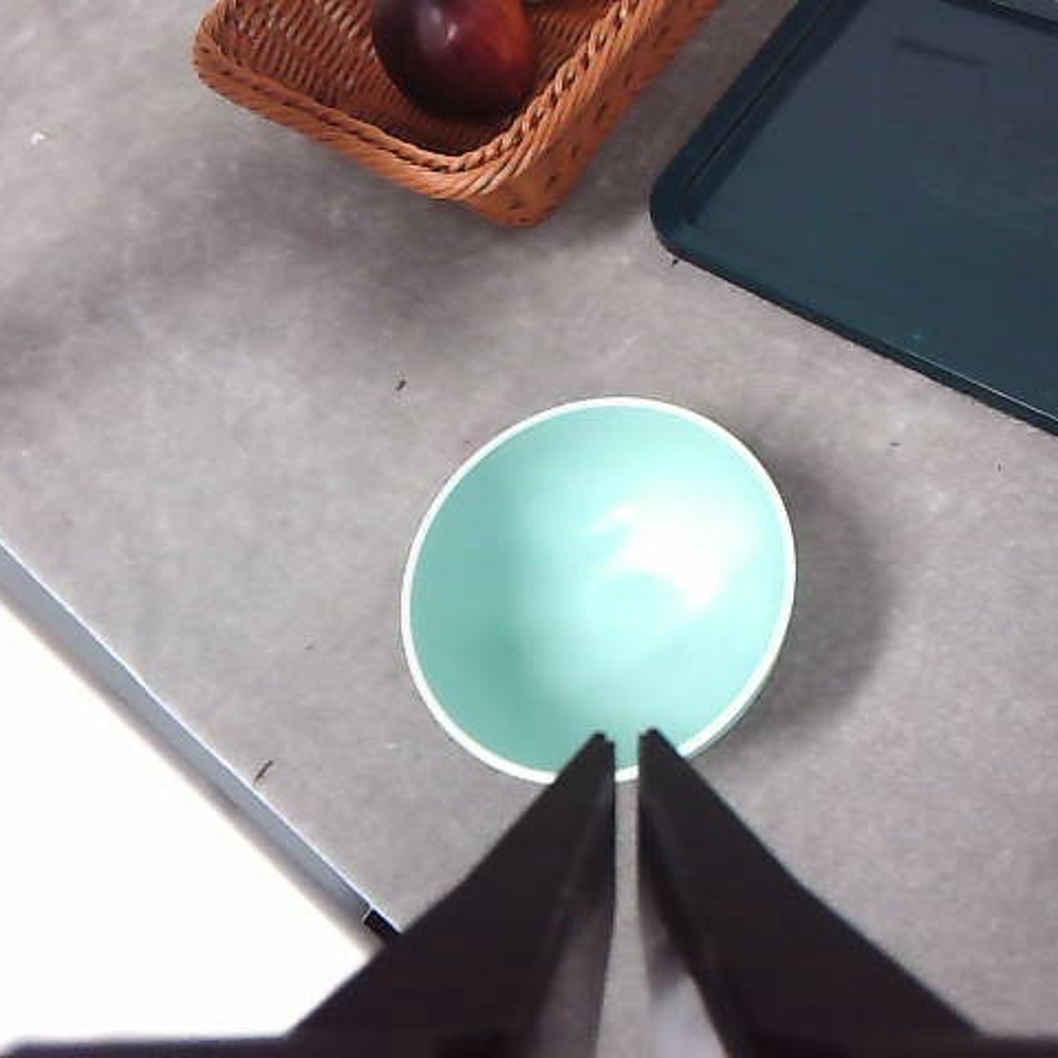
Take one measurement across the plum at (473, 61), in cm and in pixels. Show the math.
Actual span ≈ 6.3 cm
Edge pixels: (382, 61), (536, 61)
Apparent span = 536 − 382 = 154 px
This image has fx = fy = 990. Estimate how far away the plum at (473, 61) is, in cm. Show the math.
Distance from the camera = focal length × actual span ÷ apparent span = 990 × 6.3 ÷ 154 = 40.5 cm
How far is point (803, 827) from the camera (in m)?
0.301
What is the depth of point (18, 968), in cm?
34.8
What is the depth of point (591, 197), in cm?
42.0
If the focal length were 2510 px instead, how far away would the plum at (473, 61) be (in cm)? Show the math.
Distance from the camera = focal length × actual span ÷ apparent span = 2510 × 6.3 ÷ 154 = 102.7 cm
